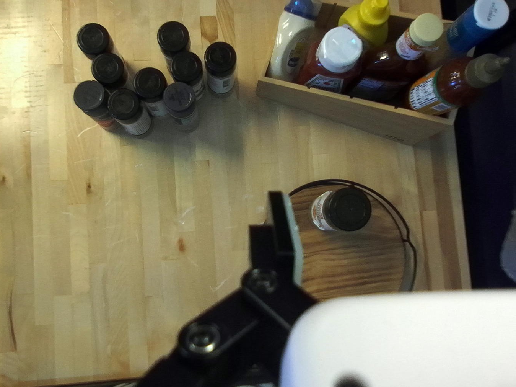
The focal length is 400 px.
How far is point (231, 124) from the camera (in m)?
0.655
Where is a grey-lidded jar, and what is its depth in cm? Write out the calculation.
Location: (178, 92)
Edge pixels: (168, 109), (195, 103)
Size in pixels = √((195 − 168)² + (109 − 103)²) = 28 px
Real size ≈ 3.8 cm
Distance from the camera = focal length × real size ÷ size in pixels = 400 × 3.8 ÷ 28 = 54.3 cm
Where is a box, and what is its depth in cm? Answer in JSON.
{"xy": [403, 125], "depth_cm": 59.2}
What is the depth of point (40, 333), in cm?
61.9
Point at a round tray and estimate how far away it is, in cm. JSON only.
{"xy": [354, 258], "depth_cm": 62.3}
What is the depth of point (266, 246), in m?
0.125
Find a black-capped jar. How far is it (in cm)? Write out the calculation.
Location: (150, 82)
Edge pixels: (135, 92), (163, 91)
Size in pixels = √((163 − 135)² + (92 − 91)²) = 28 px
Real size ≈ 3.8 cm
Distance from the camera = focal length × real size ÷ size in pixels = 400 × 3.8 ÷ 28 = 54.3 cm
